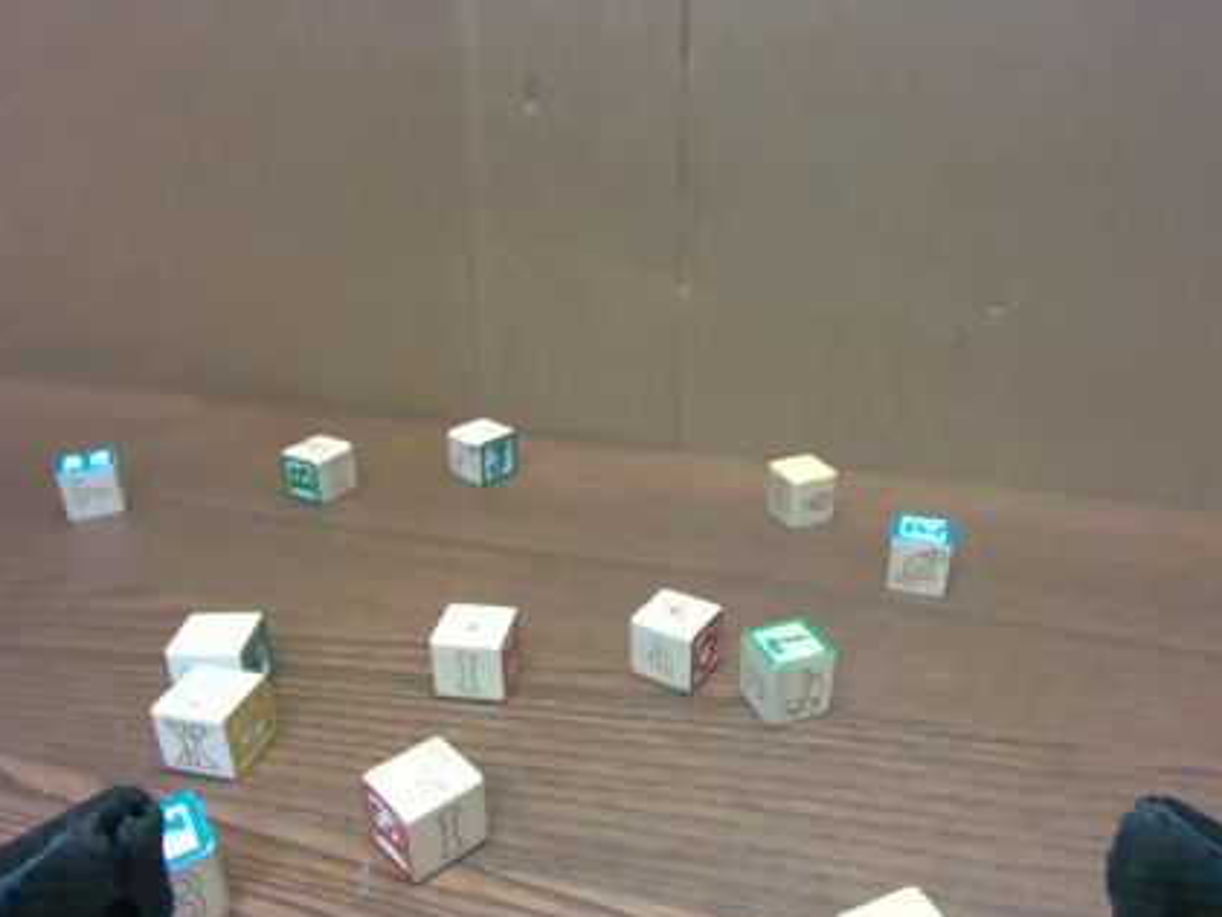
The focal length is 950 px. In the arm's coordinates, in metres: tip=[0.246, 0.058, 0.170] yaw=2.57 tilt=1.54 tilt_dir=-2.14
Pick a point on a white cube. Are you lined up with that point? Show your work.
White cube: at (428, 816)
Going straight down, the gripper lands: below the picture
Offset right in the picture ~ -0.076 m
Offset up in the picture ~ 0.158 m
Picture right, in the arm's axes = (cos(yaw), sin(yaw)) = (cos(2.57), sin(2.57)) = (-0.841, 0.541)
Picture up, in the arm's axes = (-sin(yaw), cos(yaw)) = (-0.541, -0.841)
Move = offset right * picture right + offset up * picture up = -0.076 * (-0.841, 0.541) + 0.158 * (-0.541, -0.841) = (-0.022, -0.174) m
Target = tip + move = (0.246, 0.058) + (-0.022, -0.174) = (0.224, -0.116) m
Distance to move = sqrt((-0.022)**2 + (-0.174)**2) = 0.175 m
Lined up (within 0.02 m)? 0.175 >= 0.02, so no
